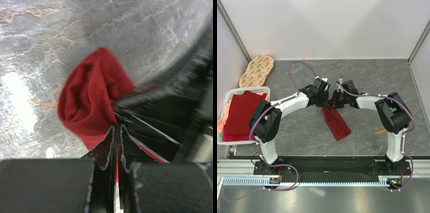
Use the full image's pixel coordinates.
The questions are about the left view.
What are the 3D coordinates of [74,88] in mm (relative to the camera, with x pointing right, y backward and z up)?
(-27, -154, 15)

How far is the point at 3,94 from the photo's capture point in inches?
6.57

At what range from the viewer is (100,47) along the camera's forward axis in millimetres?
175

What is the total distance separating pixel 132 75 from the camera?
19.4 cm

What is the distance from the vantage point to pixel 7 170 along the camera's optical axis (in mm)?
35

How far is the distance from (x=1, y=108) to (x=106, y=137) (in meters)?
0.114

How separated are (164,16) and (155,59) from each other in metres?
0.046

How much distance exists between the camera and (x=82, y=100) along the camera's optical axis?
0.154m

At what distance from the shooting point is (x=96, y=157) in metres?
0.083

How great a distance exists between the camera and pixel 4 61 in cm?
15.9

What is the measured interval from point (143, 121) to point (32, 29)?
0.410 ft

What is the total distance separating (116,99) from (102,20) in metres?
0.080

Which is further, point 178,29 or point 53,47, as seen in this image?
point 178,29

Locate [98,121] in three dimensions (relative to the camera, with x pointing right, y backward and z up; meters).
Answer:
(-0.006, -0.145, -0.012)

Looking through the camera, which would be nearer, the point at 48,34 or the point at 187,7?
the point at 48,34

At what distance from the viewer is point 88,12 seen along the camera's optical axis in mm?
164

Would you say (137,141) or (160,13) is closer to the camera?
(137,141)

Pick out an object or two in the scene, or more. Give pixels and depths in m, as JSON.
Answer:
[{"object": "cloth", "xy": [91, 95], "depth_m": 0.140}]
